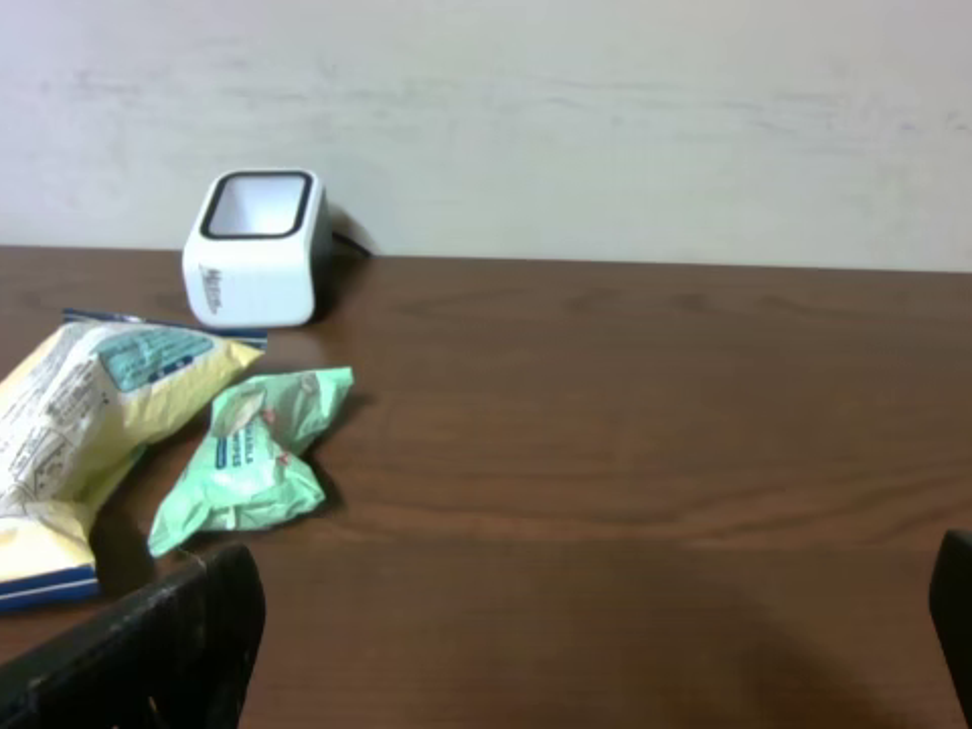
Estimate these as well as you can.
Input: I need the approach-axis distance from the fingertips to the snack bag at [248, 487]. I need it in cm. A rough figure will do. Don't use digits.
Output: eighteen centimetres
Input: Is the snack bag at [248, 487] located on the left relative to the gripper in this image?
Output: yes
